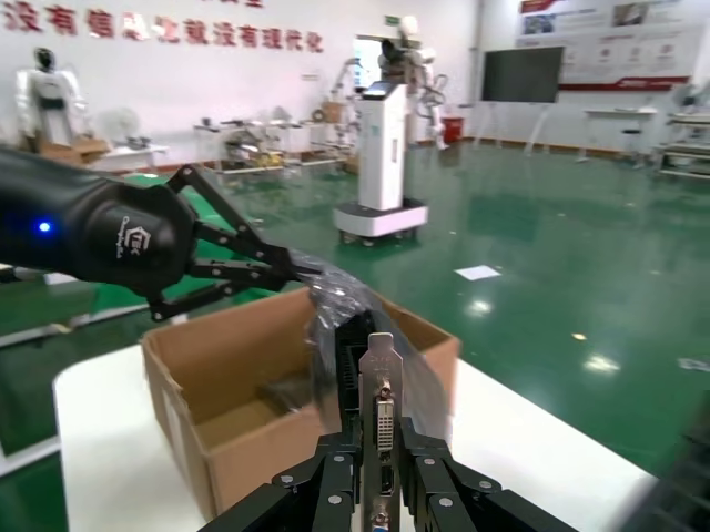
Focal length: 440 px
Between the spot at pixel column 314, row 422 and the spot at pixel column 537, row 293, the one lying at greater depth is the spot at pixel column 537, row 293.
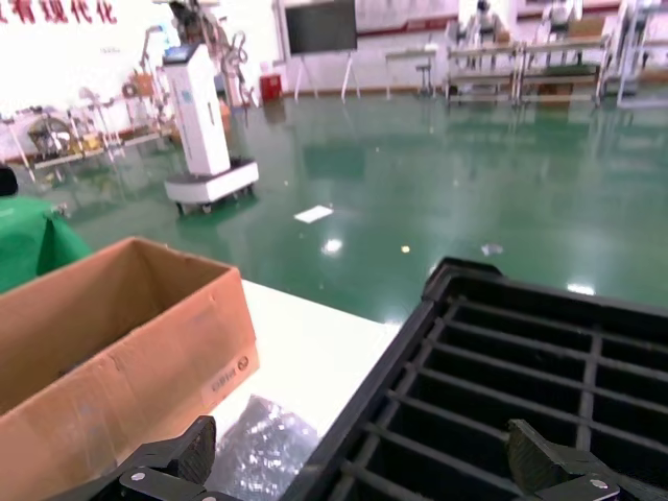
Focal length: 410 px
Between the spot at pixel column 391, row 410 and the spot at pixel column 270, row 399, the one lying at greater depth is the spot at pixel column 270, row 399.
